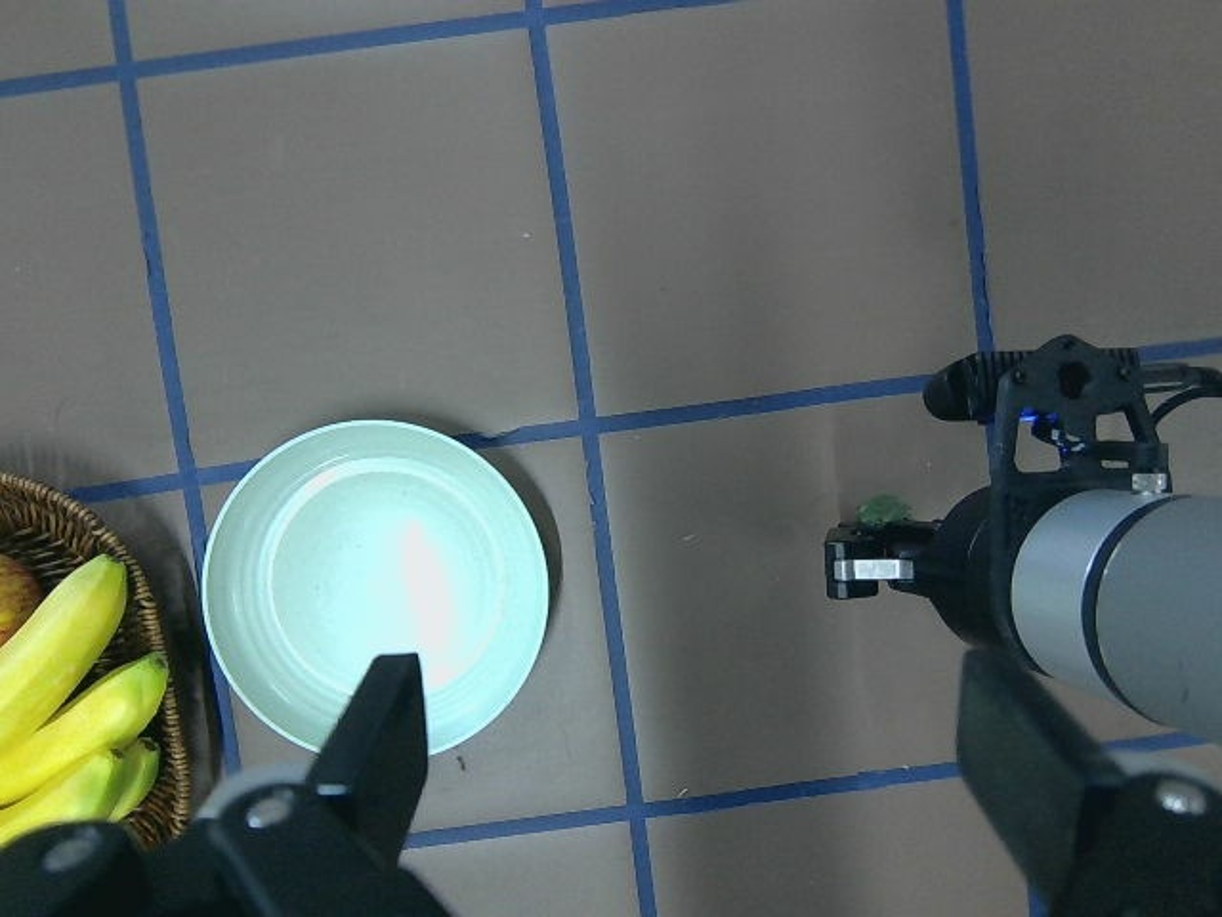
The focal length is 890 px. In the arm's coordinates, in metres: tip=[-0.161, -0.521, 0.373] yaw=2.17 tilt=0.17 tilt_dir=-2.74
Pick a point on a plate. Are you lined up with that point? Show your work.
Plate: at (371, 539)
Where the gripper would land: (641, 492)
Gap right in the picture ≈ -0.158 m
Gap up in the picture ≈ -0.024 m
Picture right, in the arm's axes = (cos(yaw), sin(yaw)) = (cos(2.17), sin(2.17)) = (-0.564, 0.826)
Picture up, in the arm's axes = (-sin(yaw), cos(yaw)) = (-0.826, -0.564)
Move = gap right × picture right + gap up × picture up = -0.158 × (-0.564, 0.826) + (-0.024) × (-0.826, -0.564) = (0.109, -0.117) m
Goal = tip + move = (-0.161, -0.521) + (0.109, -0.117) = (-0.052, -0.638) m
Length of the move = √(0.109² + (-0.117)²) = 0.160 m
Lined up (within 0.02 m)? 0.160 ≥ 0.02, so no
